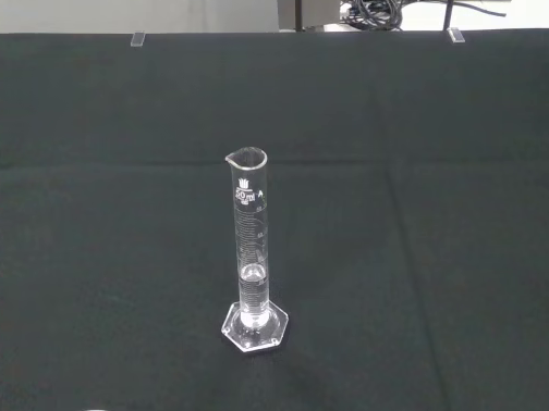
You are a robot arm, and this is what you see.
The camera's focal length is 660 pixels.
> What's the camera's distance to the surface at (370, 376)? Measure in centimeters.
Roughly 58.1 cm.
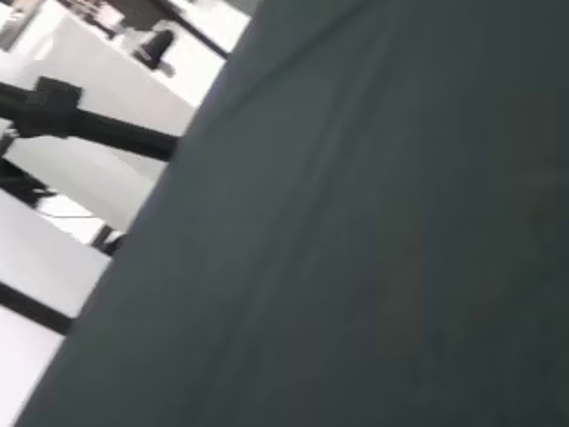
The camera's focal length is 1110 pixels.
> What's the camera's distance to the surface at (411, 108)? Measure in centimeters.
Roughly 41.8 cm.
